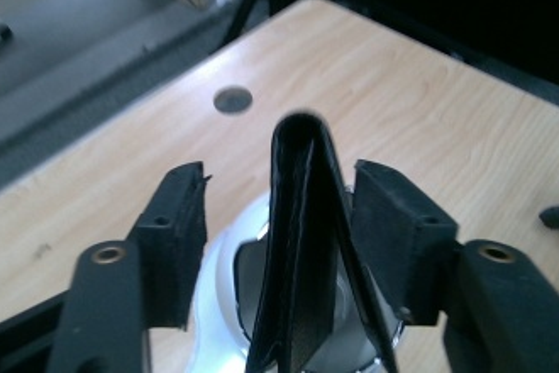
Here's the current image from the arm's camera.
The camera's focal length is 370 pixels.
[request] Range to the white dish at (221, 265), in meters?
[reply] Looks like 0.239 meters.
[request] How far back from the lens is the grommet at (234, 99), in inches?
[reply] The grommet at (234, 99) sits about 18.0 inches away.
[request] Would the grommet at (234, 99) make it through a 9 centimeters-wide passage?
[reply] Yes
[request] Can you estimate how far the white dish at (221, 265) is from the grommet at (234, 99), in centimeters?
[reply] It comes to 26.4 centimeters.
